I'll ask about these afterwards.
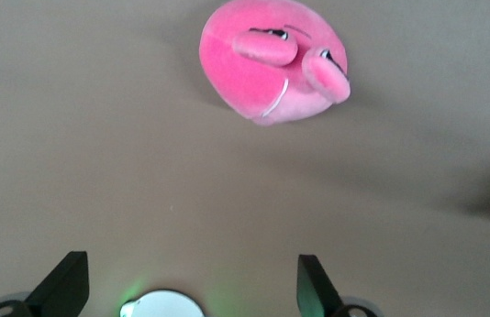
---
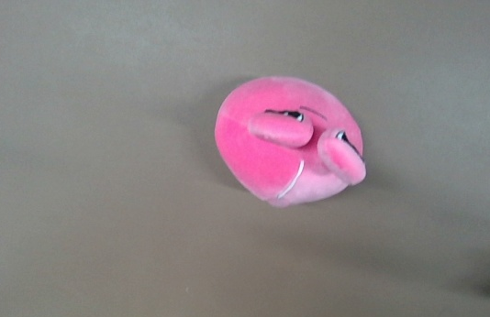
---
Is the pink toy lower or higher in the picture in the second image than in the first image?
Lower.

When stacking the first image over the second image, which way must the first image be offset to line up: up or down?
Down.

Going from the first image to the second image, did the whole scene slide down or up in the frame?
Down.

